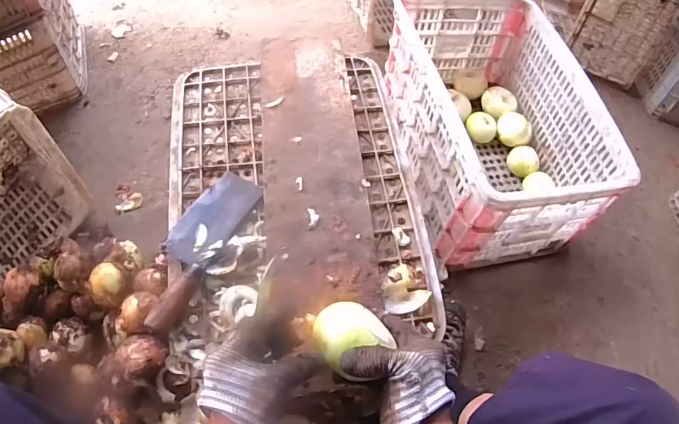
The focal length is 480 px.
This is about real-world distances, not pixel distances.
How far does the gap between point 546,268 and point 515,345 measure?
182 millimetres

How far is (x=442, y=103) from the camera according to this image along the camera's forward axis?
30.84 inches

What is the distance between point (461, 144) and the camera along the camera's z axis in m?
0.746

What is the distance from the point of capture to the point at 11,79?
0.923m

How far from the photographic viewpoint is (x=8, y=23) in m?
0.791

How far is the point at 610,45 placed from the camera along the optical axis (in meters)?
1.173

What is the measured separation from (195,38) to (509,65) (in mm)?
828

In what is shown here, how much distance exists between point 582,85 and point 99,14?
1.311 m

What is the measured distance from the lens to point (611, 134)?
793 mm

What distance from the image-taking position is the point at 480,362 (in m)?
0.852

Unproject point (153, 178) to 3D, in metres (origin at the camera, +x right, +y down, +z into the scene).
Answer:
(-0.409, -0.078, 0.992)

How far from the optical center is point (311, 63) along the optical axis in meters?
0.741

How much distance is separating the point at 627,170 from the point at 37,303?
1110 millimetres

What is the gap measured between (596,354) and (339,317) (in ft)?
2.401

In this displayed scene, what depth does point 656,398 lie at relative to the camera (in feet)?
1.227

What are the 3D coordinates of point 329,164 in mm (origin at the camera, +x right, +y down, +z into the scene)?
(-14, -65, 654)

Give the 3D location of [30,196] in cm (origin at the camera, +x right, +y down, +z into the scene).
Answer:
(-69.0, -4.4, 90.5)
